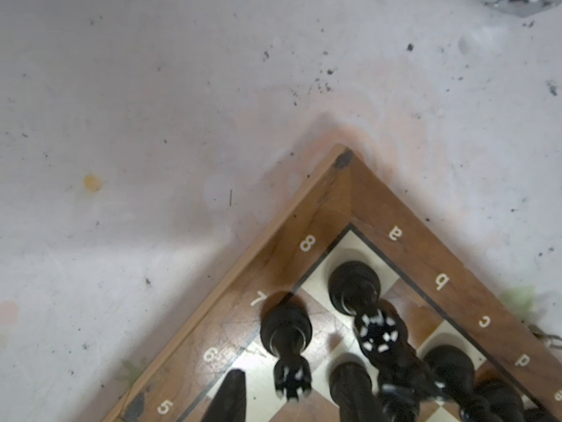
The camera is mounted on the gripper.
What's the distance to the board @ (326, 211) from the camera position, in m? About 0.115 m.
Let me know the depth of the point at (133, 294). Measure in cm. About 13.5 cm.
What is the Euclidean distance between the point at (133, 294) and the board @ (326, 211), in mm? About 79 mm.
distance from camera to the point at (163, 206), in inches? About 5.0 in.
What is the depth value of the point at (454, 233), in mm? About 136 mm.
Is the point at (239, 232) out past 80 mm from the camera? Yes.
